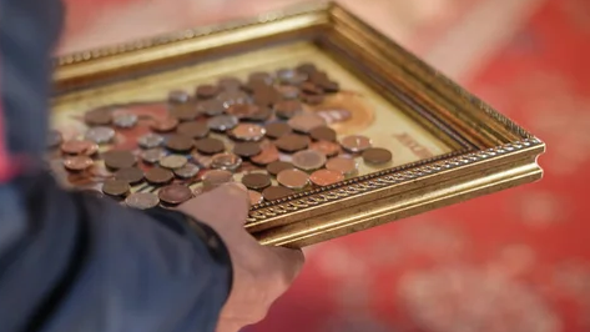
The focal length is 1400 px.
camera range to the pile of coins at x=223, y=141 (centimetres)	83.7
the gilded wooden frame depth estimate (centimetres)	88.1
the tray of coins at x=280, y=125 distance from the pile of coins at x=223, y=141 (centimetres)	3.6
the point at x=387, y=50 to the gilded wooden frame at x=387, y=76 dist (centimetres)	2.2
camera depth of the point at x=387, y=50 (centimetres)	89.4
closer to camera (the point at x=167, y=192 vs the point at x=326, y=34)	point at x=167, y=192
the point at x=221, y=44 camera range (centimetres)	92.2
